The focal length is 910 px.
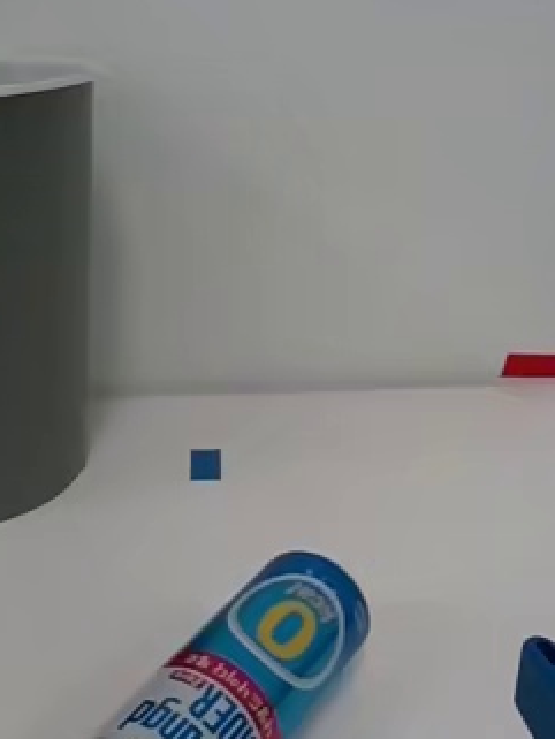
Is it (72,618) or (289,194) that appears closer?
(72,618)

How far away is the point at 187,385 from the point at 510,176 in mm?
260

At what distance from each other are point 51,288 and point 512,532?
0.28 m

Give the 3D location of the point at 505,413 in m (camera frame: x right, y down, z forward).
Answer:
(0.153, 0.031, 0.634)

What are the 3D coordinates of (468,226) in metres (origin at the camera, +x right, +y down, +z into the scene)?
(0.127, -0.095, 0.632)

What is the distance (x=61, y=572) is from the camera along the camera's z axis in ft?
1.47

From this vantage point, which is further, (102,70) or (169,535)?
(102,70)

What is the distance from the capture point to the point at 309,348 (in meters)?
0.66

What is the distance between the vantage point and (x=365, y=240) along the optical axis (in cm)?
62.8

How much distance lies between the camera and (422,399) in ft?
2.14

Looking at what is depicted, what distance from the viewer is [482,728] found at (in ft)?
1.19

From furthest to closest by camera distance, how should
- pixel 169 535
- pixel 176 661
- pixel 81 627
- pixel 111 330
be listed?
pixel 111 330, pixel 169 535, pixel 81 627, pixel 176 661

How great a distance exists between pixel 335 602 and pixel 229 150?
1.096 ft

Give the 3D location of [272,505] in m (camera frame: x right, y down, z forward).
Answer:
(-0.003, 0.077, 0.512)

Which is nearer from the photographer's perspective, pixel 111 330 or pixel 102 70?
pixel 102 70

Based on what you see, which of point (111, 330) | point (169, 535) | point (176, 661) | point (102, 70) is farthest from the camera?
point (111, 330)

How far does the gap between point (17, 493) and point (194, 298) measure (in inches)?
8.02

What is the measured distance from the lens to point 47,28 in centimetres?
54.8

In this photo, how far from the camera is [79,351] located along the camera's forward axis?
1.680 feet

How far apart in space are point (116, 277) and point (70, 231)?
154 mm

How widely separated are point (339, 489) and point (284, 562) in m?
0.16

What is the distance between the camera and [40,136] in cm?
42.0

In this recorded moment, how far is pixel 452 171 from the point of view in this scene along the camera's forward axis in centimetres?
61.5
